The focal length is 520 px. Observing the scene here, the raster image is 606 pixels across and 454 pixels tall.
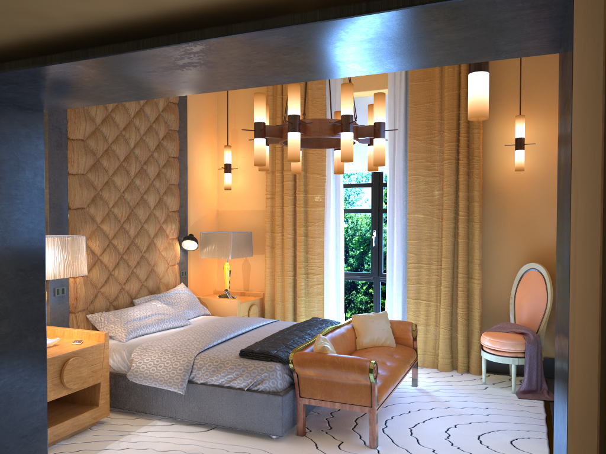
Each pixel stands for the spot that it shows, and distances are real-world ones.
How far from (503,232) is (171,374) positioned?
350 cm

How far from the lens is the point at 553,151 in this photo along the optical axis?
513 cm

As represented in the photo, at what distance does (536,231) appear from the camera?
17.1 feet

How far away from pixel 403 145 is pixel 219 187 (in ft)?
7.84

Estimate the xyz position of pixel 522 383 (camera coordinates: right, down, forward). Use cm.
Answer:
(194, 129, 465)

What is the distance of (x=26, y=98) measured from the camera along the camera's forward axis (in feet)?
8.11

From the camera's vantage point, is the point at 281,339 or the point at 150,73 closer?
the point at 150,73

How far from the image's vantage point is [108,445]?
11.7 ft

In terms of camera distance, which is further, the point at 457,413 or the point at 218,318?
the point at 218,318

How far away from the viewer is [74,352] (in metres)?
3.67

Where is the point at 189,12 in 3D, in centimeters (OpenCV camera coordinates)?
(-37, -73, 169)

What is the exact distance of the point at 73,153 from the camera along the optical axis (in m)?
4.41

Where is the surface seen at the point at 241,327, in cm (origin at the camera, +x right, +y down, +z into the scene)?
(-55, 80, 470)

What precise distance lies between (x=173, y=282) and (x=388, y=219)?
7.95ft

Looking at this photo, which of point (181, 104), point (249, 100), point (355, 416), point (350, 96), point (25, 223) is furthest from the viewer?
point (249, 100)

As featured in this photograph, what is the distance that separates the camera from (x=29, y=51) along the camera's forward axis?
2.08 metres

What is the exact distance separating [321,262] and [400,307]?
3.35 feet

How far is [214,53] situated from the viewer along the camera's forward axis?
182cm

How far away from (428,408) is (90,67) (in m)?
3.58

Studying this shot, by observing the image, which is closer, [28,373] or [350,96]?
[28,373]

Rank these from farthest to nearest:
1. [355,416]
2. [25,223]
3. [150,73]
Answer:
[355,416] > [25,223] > [150,73]

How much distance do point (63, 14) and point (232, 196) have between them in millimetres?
4845

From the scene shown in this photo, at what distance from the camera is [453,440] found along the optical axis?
12.0ft
